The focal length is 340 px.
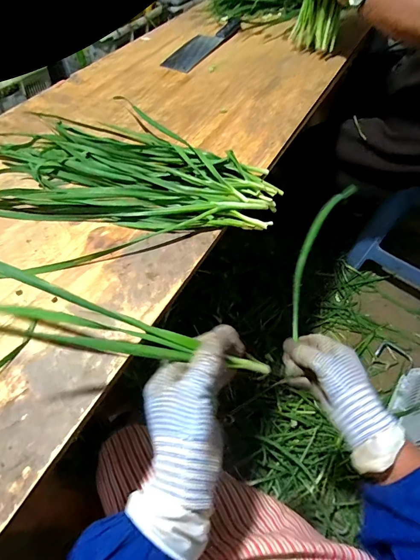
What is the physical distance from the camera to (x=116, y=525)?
24.7 cm

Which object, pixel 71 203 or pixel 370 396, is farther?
pixel 71 203

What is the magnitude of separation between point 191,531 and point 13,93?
1.522m

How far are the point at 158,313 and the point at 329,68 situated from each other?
2.240ft

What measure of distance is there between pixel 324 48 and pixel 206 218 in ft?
1.877

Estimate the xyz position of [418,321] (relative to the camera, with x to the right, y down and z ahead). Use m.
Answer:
(0.636, 0.127, 1.044)

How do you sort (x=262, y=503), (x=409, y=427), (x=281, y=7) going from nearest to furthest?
(x=262, y=503) < (x=409, y=427) < (x=281, y=7)

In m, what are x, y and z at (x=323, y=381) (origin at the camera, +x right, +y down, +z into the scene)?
(0.131, 0.117, 0.395)

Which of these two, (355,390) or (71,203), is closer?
(355,390)

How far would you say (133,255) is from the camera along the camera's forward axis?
40.6 cm

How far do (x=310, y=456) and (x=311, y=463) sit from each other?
0.015 metres

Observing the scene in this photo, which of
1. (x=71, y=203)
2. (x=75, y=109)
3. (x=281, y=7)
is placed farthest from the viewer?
(x=281, y=7)

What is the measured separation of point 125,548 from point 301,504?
65.6 centimetres

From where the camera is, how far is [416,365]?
977 mm

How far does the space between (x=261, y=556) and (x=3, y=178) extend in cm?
55.7

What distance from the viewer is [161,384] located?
299 millimetres

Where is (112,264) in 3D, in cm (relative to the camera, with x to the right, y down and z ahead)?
(-11.2, -1.8, 39.6)

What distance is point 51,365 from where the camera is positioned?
324 millimetres

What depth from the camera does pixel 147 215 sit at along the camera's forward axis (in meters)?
0.436

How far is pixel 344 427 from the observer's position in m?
0.378

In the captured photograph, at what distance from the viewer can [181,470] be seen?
25.8 cm

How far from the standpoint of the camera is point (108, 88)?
63.9 cm

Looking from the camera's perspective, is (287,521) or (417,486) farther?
(287,521)
